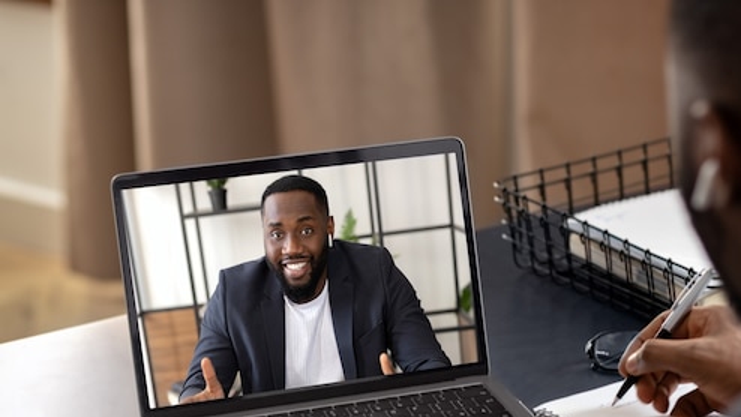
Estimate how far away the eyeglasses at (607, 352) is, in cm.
178.9
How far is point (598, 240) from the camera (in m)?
1.946
